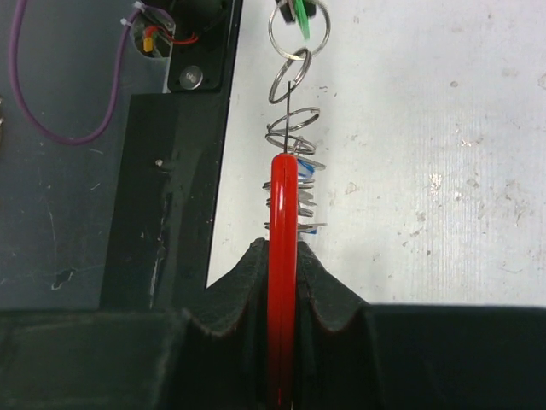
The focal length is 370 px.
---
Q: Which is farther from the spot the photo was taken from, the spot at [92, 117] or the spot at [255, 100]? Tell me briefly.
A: The spot at [92, 117] is deeper.
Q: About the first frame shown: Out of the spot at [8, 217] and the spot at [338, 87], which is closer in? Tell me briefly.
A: That would be the spot at [338, 87].
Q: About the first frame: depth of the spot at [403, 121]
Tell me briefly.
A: The spot at [403, 121] sits about 14.4 inches away.
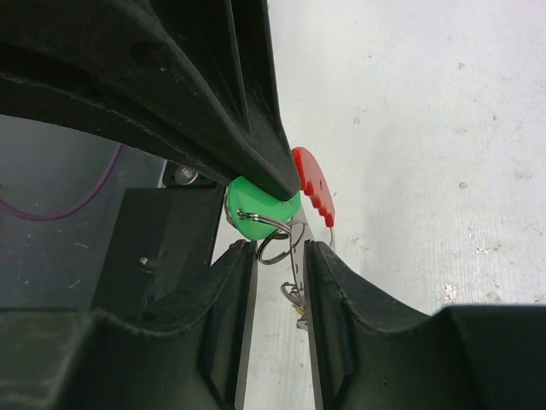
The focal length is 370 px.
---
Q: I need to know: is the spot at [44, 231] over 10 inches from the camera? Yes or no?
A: Yes.
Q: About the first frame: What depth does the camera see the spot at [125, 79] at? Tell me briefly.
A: 18.9 inches from the camera.
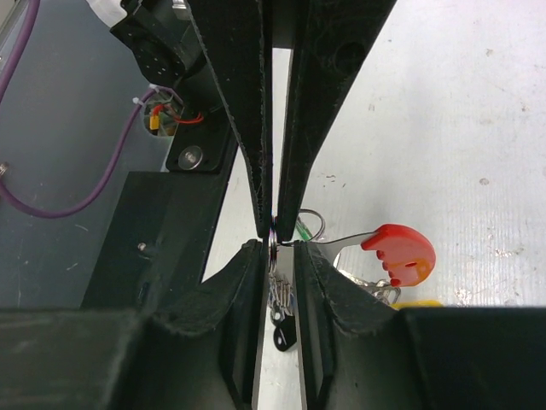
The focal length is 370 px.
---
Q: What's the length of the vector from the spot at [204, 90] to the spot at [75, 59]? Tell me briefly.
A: Roughly 12.8 inches in a straight line.
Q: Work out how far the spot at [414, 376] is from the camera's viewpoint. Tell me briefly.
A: Roughly 1.3 inches.
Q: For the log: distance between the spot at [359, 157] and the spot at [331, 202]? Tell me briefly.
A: 2.0 inches
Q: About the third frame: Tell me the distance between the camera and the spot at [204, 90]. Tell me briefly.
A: Somewhere near 15.5 inches.
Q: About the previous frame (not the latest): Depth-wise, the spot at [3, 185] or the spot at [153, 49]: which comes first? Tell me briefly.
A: The spot at [153, 49] is the nearer one.
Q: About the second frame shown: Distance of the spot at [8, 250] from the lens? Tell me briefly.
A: Roughly 19.2 inches.
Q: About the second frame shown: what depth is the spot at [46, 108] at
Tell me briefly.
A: Roughly 3.5 inches.
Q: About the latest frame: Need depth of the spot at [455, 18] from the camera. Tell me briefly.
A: I'd estimate 14.6 inches.
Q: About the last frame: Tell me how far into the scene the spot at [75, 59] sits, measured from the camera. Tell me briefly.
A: 23.2 inches, roughly.
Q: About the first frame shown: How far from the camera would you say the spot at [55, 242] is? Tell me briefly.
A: Looks like 18.7 inches.
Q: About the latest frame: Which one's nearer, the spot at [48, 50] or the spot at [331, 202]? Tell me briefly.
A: The spot at [331, 202] is closest.
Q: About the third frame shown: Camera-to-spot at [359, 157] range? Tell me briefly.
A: Approximately 13.7 inches.
